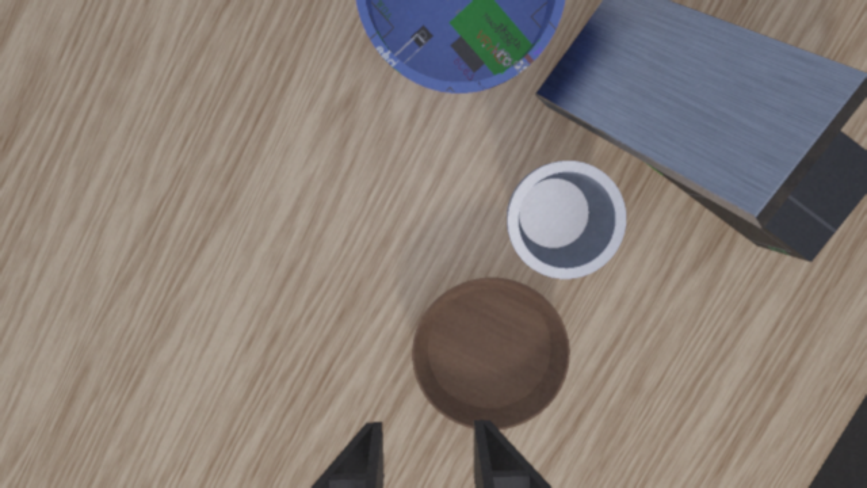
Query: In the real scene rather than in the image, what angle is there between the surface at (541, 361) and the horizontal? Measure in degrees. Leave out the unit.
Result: 1
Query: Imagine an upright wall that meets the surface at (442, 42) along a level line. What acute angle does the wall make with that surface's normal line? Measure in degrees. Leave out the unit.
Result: 0
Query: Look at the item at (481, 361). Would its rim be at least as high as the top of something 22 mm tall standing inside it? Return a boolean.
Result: False
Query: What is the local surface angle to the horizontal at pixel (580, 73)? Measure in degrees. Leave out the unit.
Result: 44
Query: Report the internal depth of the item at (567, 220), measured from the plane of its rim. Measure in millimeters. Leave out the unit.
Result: 32
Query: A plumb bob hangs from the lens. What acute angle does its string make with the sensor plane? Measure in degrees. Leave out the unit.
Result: 82
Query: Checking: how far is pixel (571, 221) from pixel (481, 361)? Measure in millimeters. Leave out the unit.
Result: 76
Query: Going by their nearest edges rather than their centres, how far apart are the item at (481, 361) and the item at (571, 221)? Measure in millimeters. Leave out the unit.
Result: 12
